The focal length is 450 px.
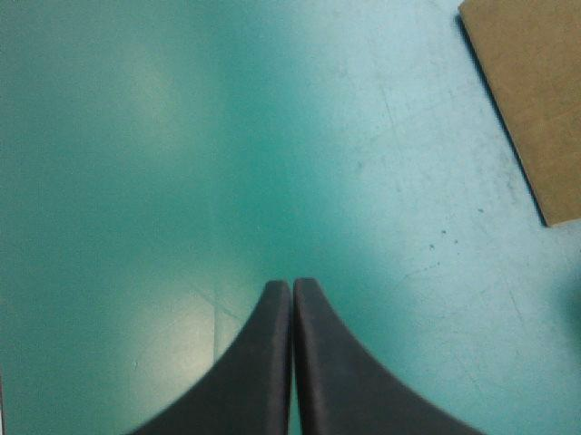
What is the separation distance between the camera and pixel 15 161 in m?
0.401

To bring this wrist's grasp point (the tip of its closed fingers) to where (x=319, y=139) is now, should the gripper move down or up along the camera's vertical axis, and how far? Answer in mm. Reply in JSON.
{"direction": "up", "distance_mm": 76}

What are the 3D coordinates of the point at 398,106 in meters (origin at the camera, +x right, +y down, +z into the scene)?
(0.086, -0.069, 0.347)

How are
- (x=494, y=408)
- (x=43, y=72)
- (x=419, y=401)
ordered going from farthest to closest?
(x=43, y=72) > (x=494, y=408) > (x=419, y=401)

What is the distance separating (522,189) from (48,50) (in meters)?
0.417

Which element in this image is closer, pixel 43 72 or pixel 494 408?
pixel 494 408

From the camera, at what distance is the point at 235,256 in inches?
13.86

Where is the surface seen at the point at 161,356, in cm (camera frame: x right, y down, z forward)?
(-9.7, 12.6, 35.1)

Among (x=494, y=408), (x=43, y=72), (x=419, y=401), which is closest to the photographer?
(x=419, y=401)

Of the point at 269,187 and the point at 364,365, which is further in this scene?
the point at 269,187

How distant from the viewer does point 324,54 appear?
0.365 meters

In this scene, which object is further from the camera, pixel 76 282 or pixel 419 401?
pixel 76 282

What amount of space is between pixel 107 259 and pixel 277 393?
33.7cm

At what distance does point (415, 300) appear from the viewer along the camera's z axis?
32.4 centimetres

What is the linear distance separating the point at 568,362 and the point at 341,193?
0.618 feet

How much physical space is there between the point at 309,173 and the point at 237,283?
10.2 cm

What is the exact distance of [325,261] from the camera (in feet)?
1.113

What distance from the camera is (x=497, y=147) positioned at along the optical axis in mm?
331

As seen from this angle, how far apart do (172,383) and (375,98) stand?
271mm

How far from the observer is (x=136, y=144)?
382 millimetres

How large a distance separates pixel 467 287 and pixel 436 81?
156 millimetres

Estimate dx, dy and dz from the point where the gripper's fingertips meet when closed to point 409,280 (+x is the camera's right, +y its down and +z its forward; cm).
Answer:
(8.8, 3.1, 20.7)

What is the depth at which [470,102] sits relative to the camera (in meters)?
0.339

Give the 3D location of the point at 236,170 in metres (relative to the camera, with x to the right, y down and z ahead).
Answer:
(-0.041, -0.020, 0.362)

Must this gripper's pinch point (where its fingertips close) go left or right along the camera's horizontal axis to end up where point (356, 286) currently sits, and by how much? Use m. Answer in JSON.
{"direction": "right", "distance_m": 0.050}

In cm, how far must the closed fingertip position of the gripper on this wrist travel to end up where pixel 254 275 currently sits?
23.1

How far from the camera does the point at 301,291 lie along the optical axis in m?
0.106
